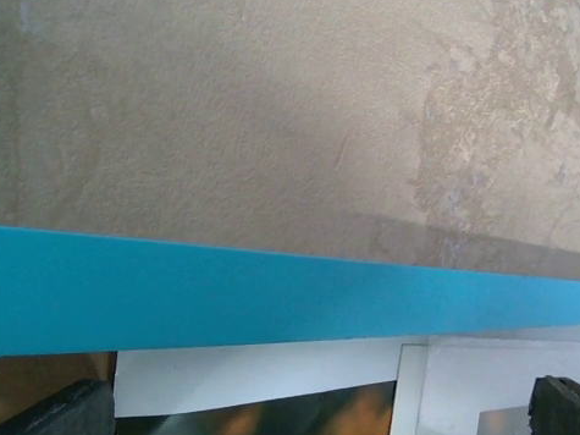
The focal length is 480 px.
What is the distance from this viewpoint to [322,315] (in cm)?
11.3

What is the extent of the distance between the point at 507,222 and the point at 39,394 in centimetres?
17.9

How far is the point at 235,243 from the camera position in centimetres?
12.1

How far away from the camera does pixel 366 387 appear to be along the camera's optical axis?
5.55 inches

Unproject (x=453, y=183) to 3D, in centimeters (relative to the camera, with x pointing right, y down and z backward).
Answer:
(6.1, -1.3, -17.5)

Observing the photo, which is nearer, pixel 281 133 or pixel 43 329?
pixel 43 329

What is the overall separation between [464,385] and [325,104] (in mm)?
114

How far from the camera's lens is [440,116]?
0.171 metres

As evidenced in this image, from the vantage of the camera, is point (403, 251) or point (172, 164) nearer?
point (172, 164)

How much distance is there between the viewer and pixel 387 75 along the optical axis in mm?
154

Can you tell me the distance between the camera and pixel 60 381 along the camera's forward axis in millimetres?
96

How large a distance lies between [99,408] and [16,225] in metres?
0.038

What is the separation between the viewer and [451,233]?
6.86 inches

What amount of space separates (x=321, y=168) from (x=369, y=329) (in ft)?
0.155

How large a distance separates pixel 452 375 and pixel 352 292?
0.074m

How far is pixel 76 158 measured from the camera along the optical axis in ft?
0.324

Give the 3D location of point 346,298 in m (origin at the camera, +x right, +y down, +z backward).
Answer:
(0.014, 0.020, -0.117)

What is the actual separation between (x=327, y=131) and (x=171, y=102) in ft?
0.154

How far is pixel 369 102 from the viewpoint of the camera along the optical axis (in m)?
0.149

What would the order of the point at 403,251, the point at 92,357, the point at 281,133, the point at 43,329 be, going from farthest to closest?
the point at 403,251 → the point at 281,133 → the point at 92,357 → the point at 43,329

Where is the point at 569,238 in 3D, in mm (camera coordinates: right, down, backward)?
(143, 11, -235)

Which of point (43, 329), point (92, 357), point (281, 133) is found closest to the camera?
point (43, 329)
